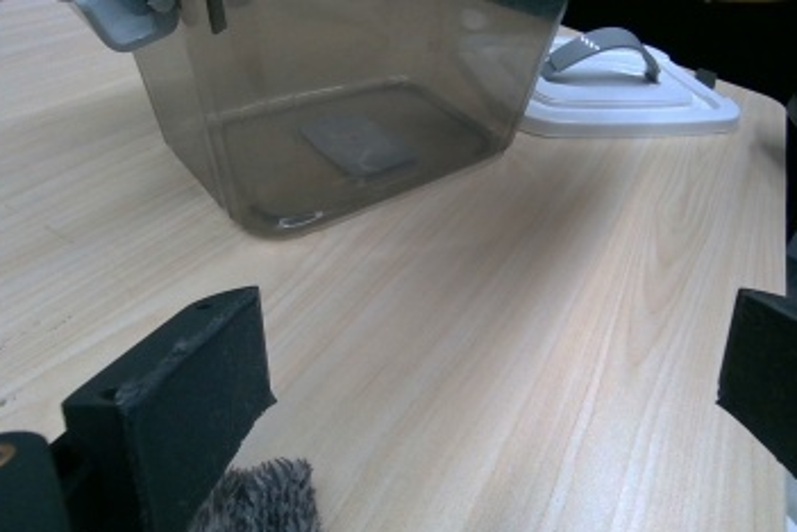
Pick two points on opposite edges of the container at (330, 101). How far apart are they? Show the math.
Actual size ~ 20.7 cm
Opposite edges: (157, 118), (521, 118)
Apparent size = 521 - 157 = 364 px
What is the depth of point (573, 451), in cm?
19.1
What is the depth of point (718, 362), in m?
0.235
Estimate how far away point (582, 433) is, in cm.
19.8
